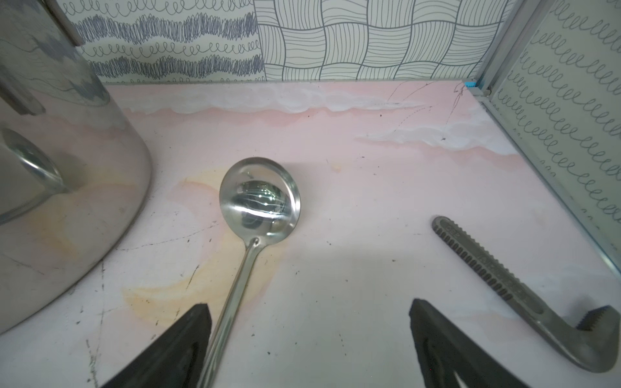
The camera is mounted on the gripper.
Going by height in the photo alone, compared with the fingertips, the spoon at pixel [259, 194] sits higher.
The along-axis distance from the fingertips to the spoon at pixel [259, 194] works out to 3.7 in.
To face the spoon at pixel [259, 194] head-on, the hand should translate 1.6 in left and 0.2 in up.
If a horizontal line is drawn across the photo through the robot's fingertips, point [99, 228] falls above it.
